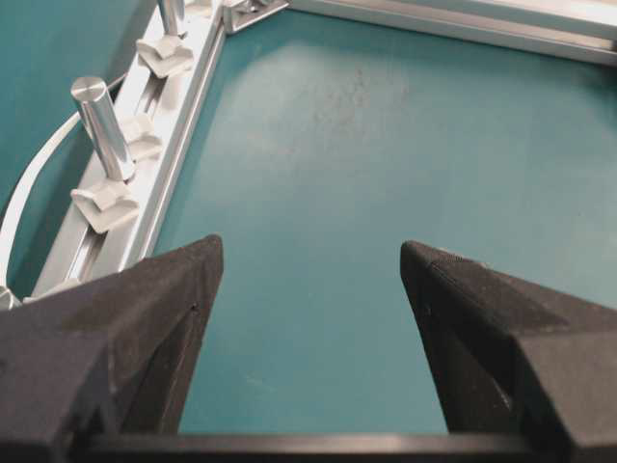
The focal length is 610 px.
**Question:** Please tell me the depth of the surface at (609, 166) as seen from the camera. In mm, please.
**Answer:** I'd say 302 millimetres.

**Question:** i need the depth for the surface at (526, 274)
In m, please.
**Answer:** Estimated at 0.272 metres.

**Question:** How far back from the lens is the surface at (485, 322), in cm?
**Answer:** 10.1 centimetres or so.

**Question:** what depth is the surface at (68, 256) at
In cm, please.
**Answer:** It's roughly 23.0 centimetres from the lens.

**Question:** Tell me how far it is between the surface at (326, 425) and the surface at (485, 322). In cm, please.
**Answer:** My estimate is 15.0 centimetres.

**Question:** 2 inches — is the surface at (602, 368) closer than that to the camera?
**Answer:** no

